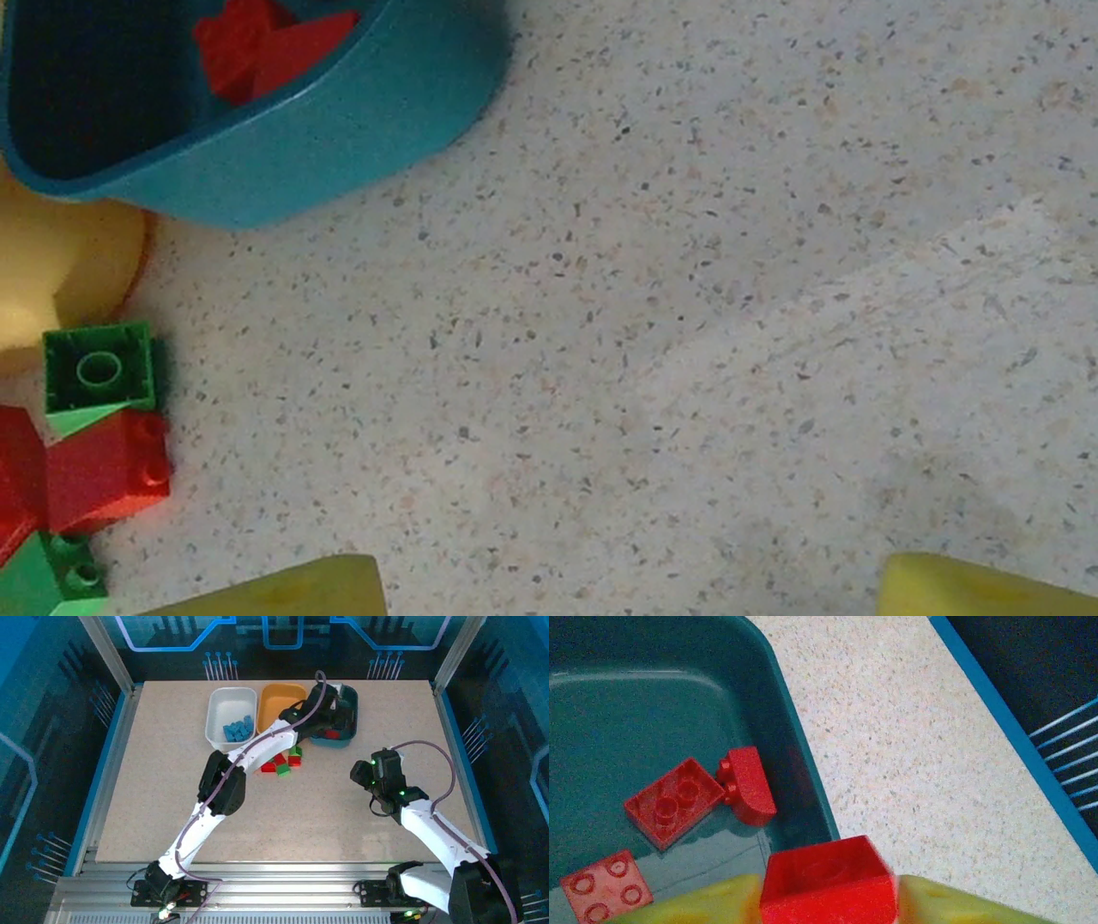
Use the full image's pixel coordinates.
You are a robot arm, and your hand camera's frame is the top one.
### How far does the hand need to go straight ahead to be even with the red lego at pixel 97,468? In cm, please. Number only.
13.5

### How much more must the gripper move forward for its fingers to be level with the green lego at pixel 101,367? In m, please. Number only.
0.159

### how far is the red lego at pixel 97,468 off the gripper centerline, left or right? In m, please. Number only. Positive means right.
-0.179

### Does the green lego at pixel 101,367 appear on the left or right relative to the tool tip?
left

